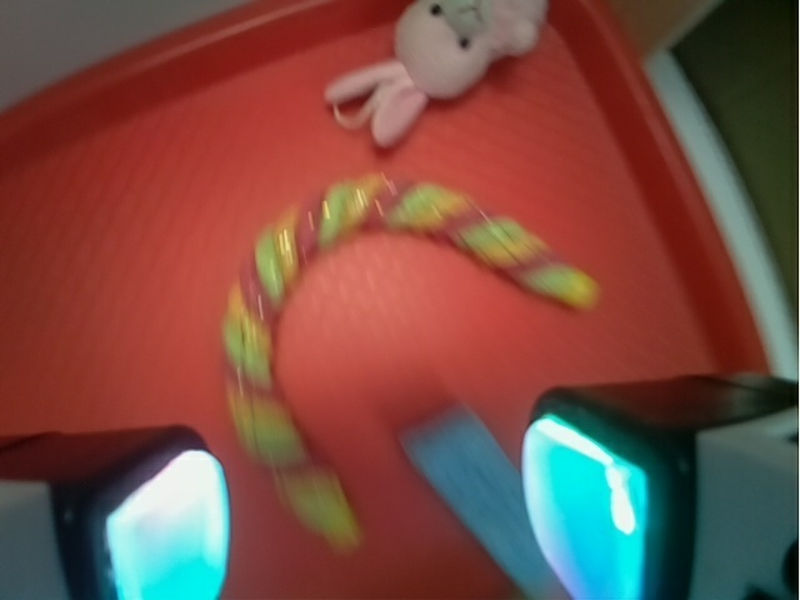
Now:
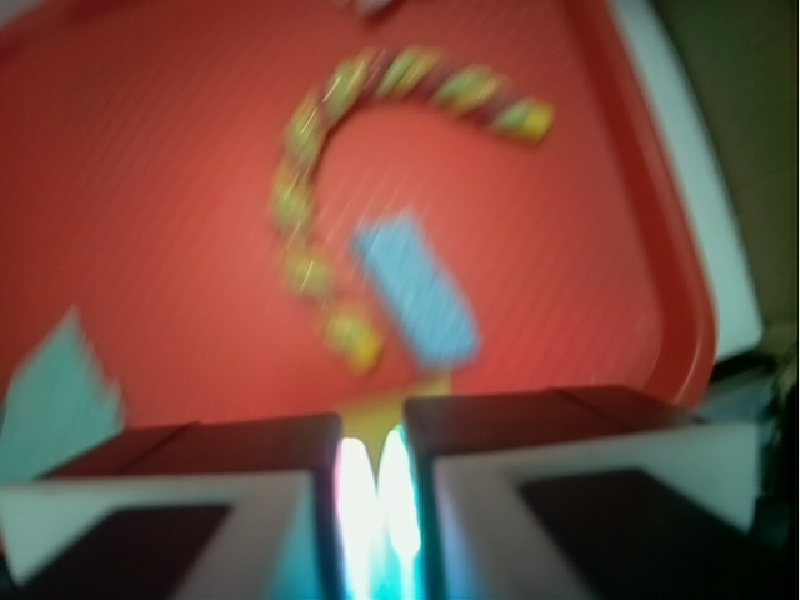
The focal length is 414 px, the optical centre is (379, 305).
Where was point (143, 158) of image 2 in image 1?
[136, 358]
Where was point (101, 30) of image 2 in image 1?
[54, 192]
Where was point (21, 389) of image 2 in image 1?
out of view
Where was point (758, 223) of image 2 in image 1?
out of view
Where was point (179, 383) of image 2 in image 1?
out of view
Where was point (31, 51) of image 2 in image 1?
out of view
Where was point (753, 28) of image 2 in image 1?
out of view
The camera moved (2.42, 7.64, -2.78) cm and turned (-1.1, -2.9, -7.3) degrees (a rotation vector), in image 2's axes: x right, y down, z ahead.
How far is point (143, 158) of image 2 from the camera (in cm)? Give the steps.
In image 1: (136, 358)
Lens distortion: too large to triangulate
Depth by eye ≈ 19.1 cm
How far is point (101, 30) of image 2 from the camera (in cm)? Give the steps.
In image 1: (54, 192)
Lens distortion: too large to triangulate
Depth by eye ≈ 19.5 cm
